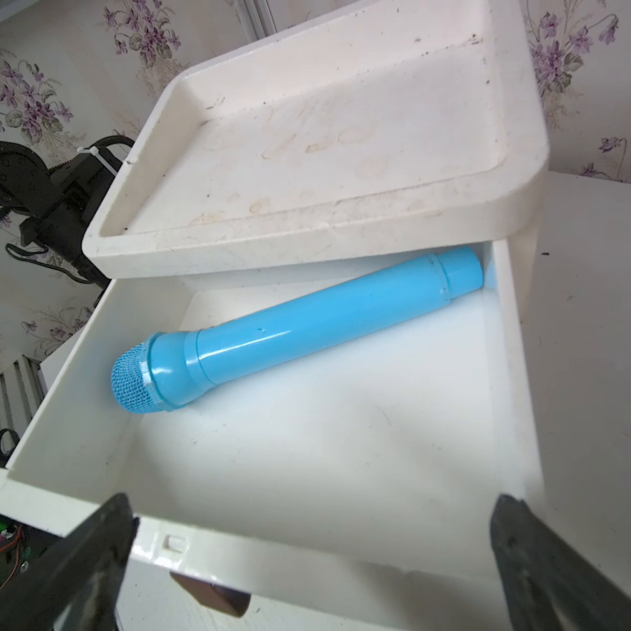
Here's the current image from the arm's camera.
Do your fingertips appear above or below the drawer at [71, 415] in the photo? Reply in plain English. The fingertips appear below the drawer at [71, 415] in the photo.
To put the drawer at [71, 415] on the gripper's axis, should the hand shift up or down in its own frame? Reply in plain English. For pointing at the drawer at [71, 415], the required vertical shift in gripper coordinates is down.
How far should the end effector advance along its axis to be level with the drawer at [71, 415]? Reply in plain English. The fingertips would draw even with the drawer at [71, 415] after a forward move of 0.100 m.
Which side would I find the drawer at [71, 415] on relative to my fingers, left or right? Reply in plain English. To line up with the drawer at [71, 415], the gripper must shift left.
